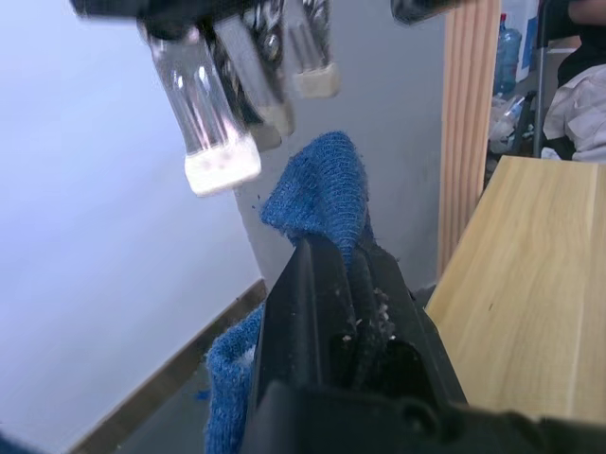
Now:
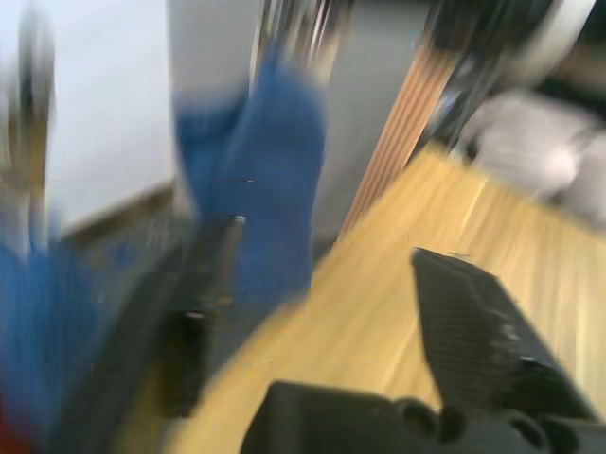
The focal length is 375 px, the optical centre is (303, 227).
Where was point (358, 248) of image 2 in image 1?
[452, 299]
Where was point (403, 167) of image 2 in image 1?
[482, 190]
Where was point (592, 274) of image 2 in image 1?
out of view
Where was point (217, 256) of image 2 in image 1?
on the gripper
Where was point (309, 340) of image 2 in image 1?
hidden
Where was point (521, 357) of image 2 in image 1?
on the gripper
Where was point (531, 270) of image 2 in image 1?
out of view
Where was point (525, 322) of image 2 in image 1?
on the gripper
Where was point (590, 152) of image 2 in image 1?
out of view
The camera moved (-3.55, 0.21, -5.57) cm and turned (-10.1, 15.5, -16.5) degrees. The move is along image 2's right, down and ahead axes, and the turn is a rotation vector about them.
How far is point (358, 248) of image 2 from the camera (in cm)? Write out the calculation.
Match in image 1: (452, 299)
Lens distortion: small
Without the rotation = (452, 299) rotated by (10.1, -15.5, 16.5) degrees = (328, 252)
Parallax in x = 328 − 358 = -30 px
Pixels from centre = 328 − 303 = 25 px
Depth = (focal length × move right − pixels from centre × move ahead) ÷ parallax = (375 × (-3.55) − 25 × (-5.57)) ÷ (-30) = (-1331.25 − (-139.25)) ÷ (-30) = -1192 ÷ (-30) = 39.7 cm
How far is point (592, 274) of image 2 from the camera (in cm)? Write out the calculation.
Match in image 1: out of view, so can't triangulate
Estimated depth ≈ 38.7 cm
